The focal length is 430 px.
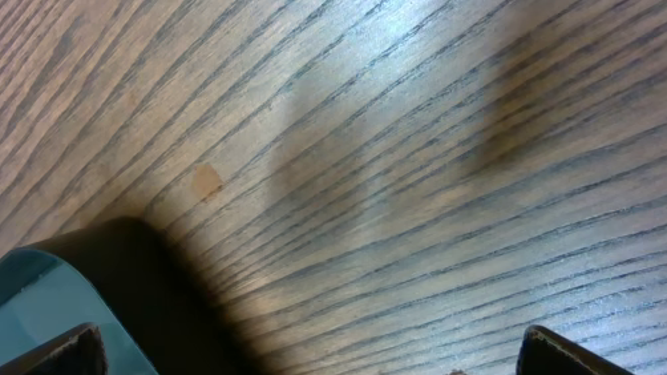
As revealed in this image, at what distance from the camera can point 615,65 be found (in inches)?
4.56

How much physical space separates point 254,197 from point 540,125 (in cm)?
9.6

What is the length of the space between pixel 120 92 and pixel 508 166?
0.138m

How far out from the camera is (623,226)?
129 mm

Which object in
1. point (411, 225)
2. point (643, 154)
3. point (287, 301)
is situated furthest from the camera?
point (287, 301)

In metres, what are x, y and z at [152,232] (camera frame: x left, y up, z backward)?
(0.076, -0.019, -0.175)

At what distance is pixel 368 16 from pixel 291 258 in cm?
8.8

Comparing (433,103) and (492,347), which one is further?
(492,347)

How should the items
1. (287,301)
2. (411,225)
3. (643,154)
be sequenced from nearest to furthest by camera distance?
1. (643,154)
2. (411,225)
3. (287,301)

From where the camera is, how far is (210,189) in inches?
6.35

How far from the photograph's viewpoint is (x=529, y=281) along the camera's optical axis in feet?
0.463

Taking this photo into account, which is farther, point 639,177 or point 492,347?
point 492,347

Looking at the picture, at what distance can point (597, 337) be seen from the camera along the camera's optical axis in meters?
0.142

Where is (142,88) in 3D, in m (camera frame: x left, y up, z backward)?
(0.070, 0.036, -0.155)

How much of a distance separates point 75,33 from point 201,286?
11.0 cm

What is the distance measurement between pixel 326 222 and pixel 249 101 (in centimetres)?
5.0

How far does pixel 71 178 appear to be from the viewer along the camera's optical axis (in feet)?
0.585

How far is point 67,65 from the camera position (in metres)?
0.160

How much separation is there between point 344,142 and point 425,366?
8.9 cm

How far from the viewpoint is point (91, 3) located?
149 millimetres

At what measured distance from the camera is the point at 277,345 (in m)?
0.178

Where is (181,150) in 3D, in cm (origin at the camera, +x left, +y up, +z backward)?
(5.7, 1.4, -15.9)
